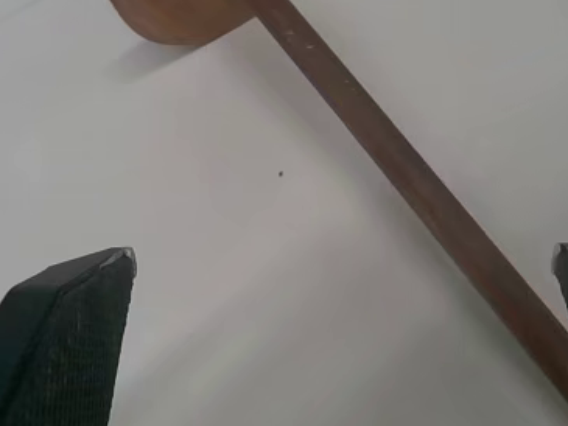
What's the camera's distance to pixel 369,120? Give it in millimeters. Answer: Depth: 186 millimeters.
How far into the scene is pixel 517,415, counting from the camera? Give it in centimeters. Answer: 16.0 centimeters or so.
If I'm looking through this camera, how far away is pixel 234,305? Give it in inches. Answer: 7.6 inches, roughly.
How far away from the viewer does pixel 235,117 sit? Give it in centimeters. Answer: Close to 22.9 centimeters.
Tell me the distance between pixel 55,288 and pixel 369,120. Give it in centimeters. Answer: Roughly 12.8 centimeters.
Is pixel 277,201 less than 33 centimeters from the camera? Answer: yes
